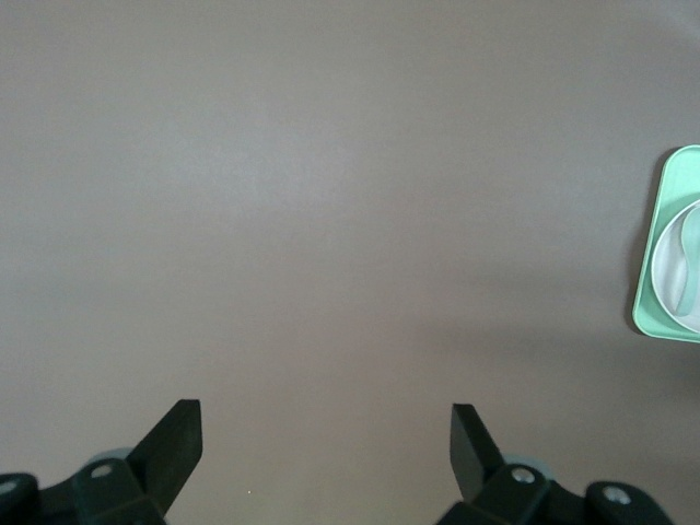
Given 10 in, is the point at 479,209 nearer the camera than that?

no

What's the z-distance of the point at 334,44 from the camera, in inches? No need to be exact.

23 in

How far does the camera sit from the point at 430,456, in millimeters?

649 mm

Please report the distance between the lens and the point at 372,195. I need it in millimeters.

611 mm

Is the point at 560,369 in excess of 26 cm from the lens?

yes

